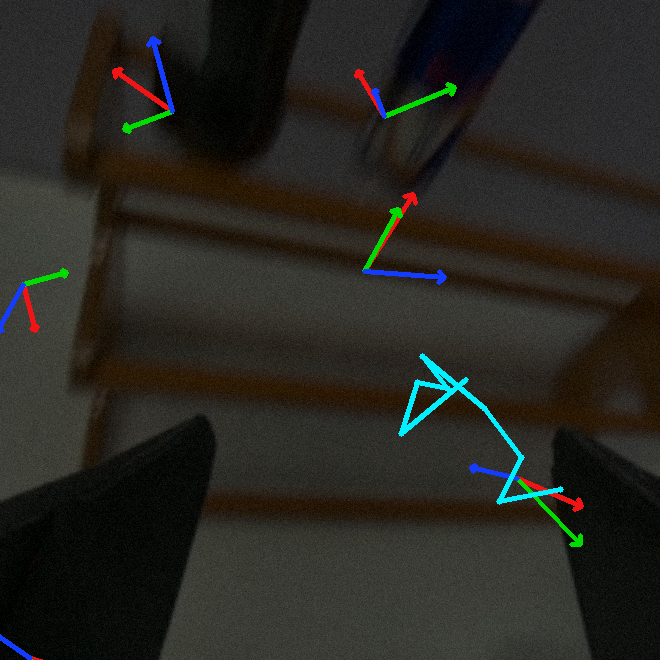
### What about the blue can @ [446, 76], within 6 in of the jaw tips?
nope

